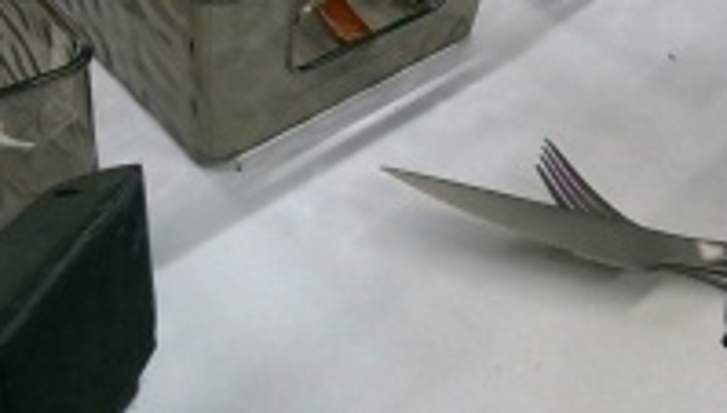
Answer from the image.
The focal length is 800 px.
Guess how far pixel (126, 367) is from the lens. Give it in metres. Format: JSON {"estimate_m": 0.091}
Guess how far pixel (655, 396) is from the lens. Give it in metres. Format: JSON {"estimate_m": 0.256}
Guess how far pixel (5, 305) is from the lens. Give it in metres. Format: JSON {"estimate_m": 0.067}
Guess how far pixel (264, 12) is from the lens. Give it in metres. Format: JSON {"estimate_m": 0.248}
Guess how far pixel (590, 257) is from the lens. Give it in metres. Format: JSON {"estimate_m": 0.281}
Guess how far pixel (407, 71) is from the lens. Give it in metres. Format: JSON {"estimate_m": 0.343}
